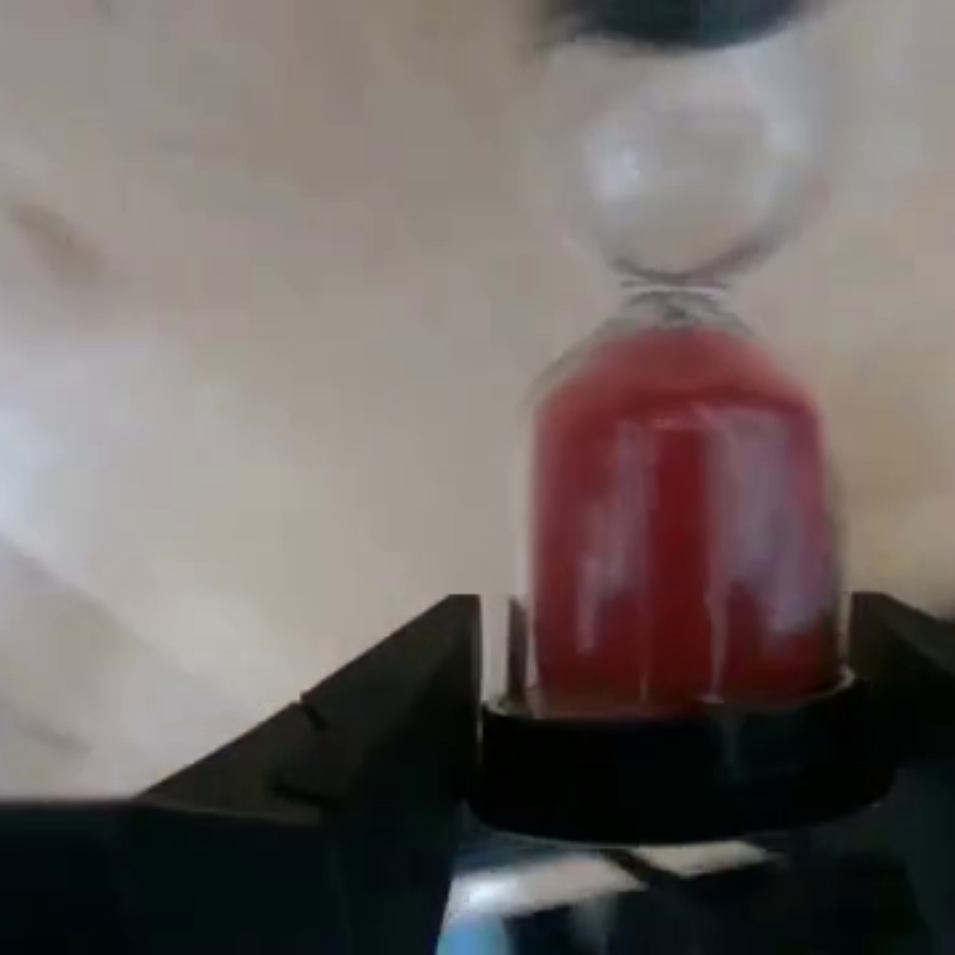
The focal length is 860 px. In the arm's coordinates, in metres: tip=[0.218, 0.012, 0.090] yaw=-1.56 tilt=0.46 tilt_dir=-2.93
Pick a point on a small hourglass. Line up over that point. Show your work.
Small hourglass: at (675, 505)
Where the gripper would land: (586, 243)
Error right in the image ≈ -0.002 m
Error up in the image ≈ 0.028 m (measured parallel to the ground, though from here the point appears below the landing spot)
Image right, in the arm's axes = (cos(yaw), sin(yaw)) = (cos(-1.56), sin(-1.56)) = (0.011, -1.000)
Image up, in the arm's axes = (-sin(yaw), cos(yaw)) = (1.000, 0.011)
Move = error right × image right + error up × image up = -0.002 × (0.011, -1.000) + 0.028 × (1.000, 0.011) = (0.028, 0.002) m
New position = tip + move = (0.218, 0.012) + (0.028, 0.002) = (0.246, 0.014) m
Length of the move = √(0.028² + 0.002²) = 0.028 m
Already lined up (within 0.02 m)? 0.028 ≥ 0.02, so no
